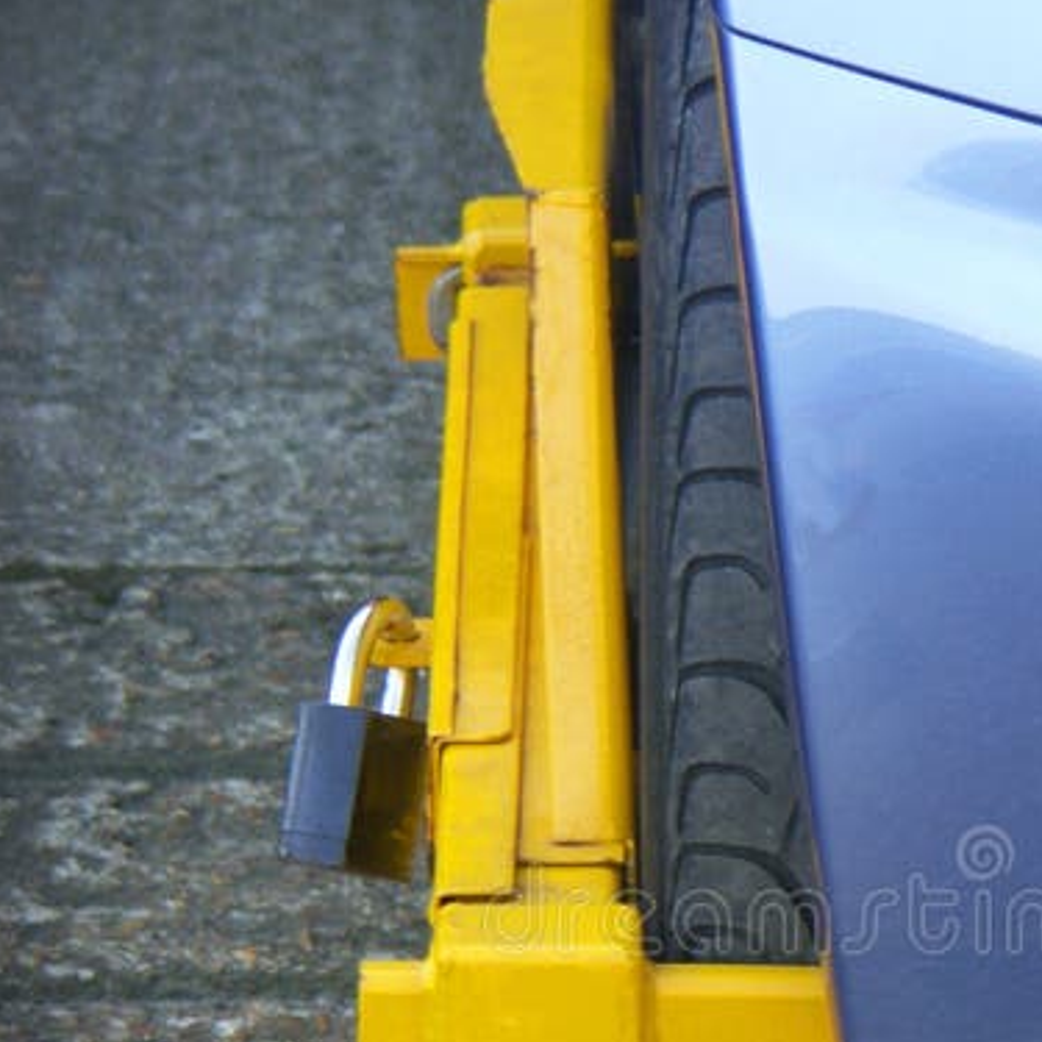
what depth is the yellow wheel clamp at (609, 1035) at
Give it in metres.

Roughly 1.218 m from the viewpoint.

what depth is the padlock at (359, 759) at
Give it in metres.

Roughly 1.385 m from the viewpoint.

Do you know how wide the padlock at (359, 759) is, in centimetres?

About 4.7 cm across.

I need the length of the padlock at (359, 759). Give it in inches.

Estimated 3.7 in.

